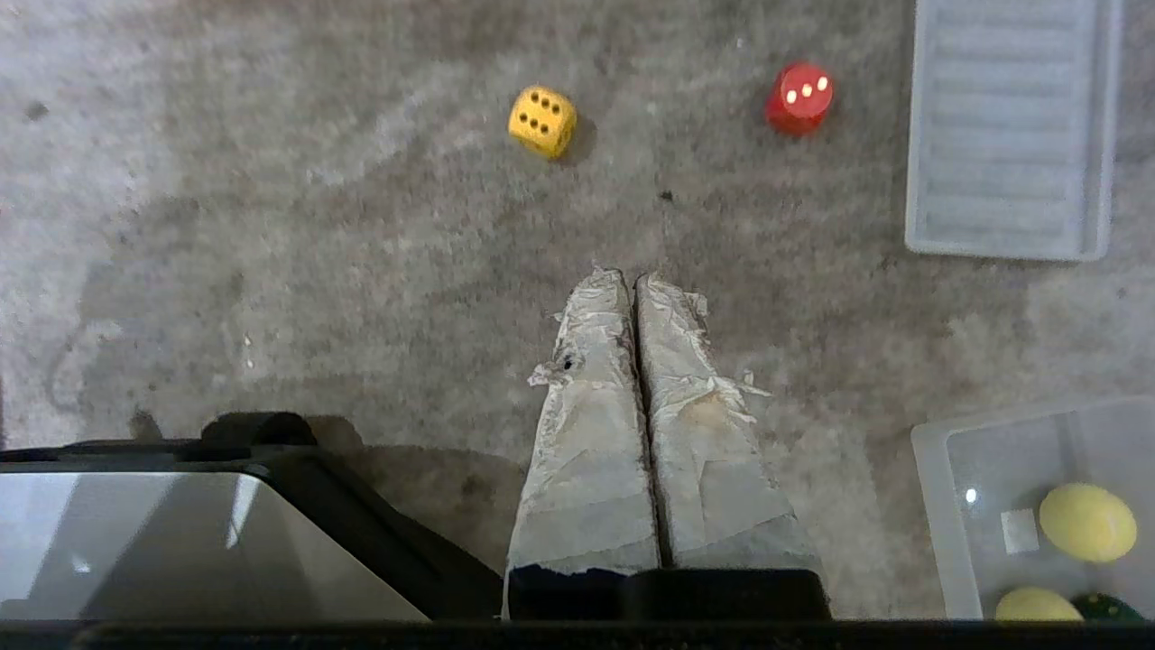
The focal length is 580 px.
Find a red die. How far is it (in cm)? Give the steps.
Pixel: (804, 87)
Edge pixels: (774, 89), (828, 109)
Size in pixels = sqrt((828 - 774)**2 + (109 - 89)**2) = 58 px
True size ~ 5.2 cm
Depth = focal length * true size / size in pixels = 580 * 5.2 / 58 = 52.0 cm
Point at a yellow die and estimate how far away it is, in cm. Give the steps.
Pixel: (543, 116)
Edge pixels: (513, 106), (572, 135)
Size in pixels = sqrt((572 - 513)**2 + (135 - 106)**2) = 66 px
True size ~ 5.9 cm
Depth = focal length * true size / size in pixels = 580 * 5.9 / 66 = 51.8 cm
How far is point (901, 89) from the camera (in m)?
0.557
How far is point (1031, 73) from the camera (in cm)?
54.8
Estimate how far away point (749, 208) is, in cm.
56.6
